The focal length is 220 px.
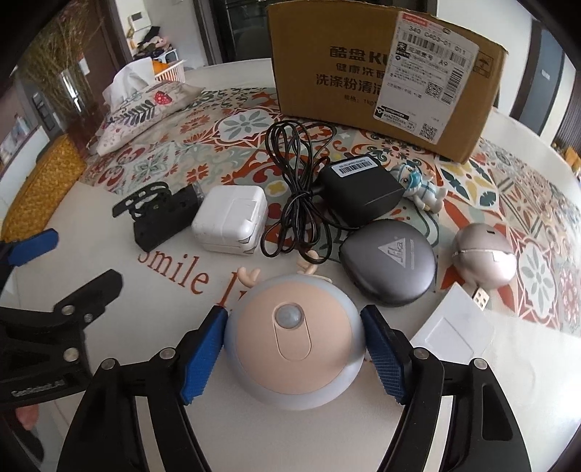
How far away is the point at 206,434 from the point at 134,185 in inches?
10.60

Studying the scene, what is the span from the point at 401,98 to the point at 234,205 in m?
0.182

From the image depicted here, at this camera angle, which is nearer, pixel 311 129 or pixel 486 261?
pixel 486 261

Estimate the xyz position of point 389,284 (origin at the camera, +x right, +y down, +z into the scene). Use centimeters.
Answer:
(5.1, 1.8, 11.1)

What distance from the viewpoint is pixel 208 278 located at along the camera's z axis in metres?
0.148

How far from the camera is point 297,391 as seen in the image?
8.1 centimetres

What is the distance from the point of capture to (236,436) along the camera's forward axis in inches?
3.78

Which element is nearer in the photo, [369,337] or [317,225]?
[369,337]

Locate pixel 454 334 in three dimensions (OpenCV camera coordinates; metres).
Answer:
(0.093, 0.049, 0.098)

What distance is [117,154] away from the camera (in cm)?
28.0

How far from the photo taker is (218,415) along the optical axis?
10.3cm

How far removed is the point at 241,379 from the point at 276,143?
0.161 meters

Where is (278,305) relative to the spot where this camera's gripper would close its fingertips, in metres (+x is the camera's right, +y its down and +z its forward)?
(-0.008, -0.012, -0.031)

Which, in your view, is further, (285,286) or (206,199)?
(206,199)

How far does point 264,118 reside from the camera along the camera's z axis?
0.834ft

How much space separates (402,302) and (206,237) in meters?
0.126

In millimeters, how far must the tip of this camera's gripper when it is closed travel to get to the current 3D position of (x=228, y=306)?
44

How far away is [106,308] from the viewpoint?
0.142 metres

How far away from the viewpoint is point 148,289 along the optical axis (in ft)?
0.485

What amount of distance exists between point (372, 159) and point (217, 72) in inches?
23.37

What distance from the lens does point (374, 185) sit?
139 mm

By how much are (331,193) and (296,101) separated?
147 mm

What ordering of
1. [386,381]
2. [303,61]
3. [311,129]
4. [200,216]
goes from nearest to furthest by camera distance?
[386,381] < [200,216] < [303,61] < [311,129]

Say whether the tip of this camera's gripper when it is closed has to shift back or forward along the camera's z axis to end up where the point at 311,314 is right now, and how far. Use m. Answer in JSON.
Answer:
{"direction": "back", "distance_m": 0.034}

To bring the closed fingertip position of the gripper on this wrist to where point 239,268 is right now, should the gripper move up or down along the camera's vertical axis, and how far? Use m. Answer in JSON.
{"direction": "up", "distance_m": 0.025}

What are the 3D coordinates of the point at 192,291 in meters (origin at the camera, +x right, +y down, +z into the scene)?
(-0.071, 0.029, 0.145)

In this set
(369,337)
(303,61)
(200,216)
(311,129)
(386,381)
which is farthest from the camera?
(311,129)
